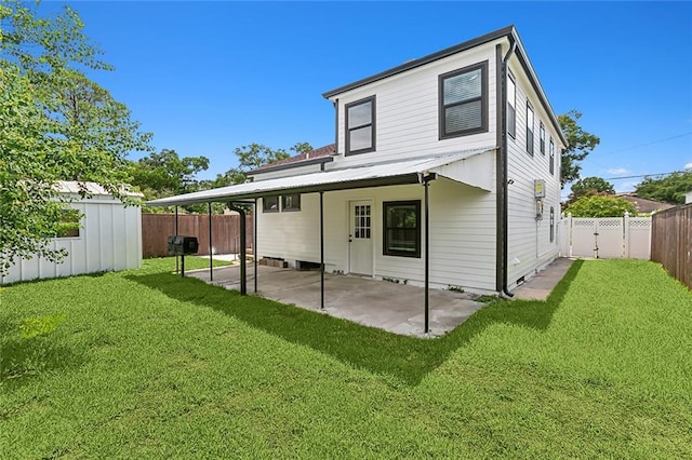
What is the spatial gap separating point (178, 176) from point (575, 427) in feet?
112

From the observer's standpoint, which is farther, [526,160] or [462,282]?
[526,160]

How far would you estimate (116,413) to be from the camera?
258 centimetres

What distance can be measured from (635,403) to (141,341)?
518 cm

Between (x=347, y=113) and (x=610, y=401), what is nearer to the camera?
(x=610, y=401)

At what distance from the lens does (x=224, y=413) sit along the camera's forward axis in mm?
2596

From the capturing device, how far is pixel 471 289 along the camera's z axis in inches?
264

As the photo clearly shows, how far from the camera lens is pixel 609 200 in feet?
57.3

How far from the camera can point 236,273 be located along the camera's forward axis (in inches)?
366

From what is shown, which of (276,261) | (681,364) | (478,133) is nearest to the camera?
(681,364)

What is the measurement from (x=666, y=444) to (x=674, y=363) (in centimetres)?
171

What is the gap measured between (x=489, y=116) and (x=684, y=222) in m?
5.27

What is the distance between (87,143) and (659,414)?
6315 mm

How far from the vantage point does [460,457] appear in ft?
6.90

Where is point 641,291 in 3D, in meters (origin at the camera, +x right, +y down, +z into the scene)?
(6.17, 1.28, 6.74)

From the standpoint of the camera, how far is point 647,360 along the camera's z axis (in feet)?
11.3

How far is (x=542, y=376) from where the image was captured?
10.4ft

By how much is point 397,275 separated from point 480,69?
479 cm

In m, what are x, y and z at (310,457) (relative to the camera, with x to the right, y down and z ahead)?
(-0.23, 1.48, 2.10)

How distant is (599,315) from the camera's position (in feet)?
16.5

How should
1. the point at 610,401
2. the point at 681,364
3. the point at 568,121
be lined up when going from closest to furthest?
the point at 610,401 → the point at 681,364 → the point at 568,121

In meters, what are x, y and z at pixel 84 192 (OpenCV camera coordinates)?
(-3.30, -0.47, 4.08)

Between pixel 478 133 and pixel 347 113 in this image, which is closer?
pixel 478 133
